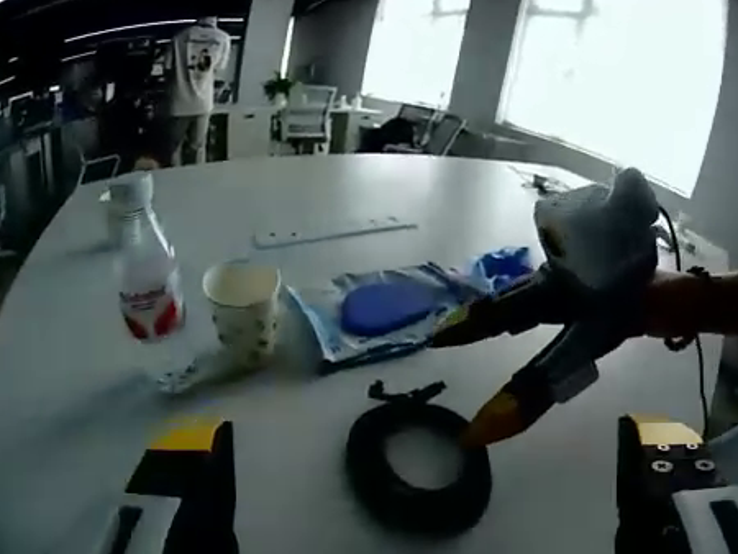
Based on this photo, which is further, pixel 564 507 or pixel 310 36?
pixel 310 36

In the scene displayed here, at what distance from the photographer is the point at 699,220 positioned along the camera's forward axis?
1.363 m

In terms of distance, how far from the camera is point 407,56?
11.322ft

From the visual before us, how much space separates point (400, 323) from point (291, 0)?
6277 mm

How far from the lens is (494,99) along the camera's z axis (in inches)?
102.40

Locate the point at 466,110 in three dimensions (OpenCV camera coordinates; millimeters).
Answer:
(875, -1568, 2892)

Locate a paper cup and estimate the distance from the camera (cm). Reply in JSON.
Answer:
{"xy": [243, 312], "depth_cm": 25.0}

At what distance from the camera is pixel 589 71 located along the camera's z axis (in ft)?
6.050

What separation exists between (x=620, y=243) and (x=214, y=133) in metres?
3.327

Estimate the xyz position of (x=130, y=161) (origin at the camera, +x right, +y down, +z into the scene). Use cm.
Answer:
(-158.1, -73.2, 177.3)

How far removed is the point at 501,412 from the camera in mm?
182

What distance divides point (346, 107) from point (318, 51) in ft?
9.185

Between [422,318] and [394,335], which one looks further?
[422,318]

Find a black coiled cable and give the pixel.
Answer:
(417, 464)

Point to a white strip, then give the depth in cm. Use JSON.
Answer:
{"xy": [335, 228], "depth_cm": 57.5}

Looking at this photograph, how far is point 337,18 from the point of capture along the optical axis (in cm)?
443.3

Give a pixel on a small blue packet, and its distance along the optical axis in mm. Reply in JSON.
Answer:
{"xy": [505, 266], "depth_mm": 473}

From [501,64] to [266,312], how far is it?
311.8 cm

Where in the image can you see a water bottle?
[148, 290]

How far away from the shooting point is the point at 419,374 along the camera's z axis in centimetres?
31.1

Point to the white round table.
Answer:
(54,428)

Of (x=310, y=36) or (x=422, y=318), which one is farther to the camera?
(x=310, y=36)

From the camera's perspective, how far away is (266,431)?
0.241 meters
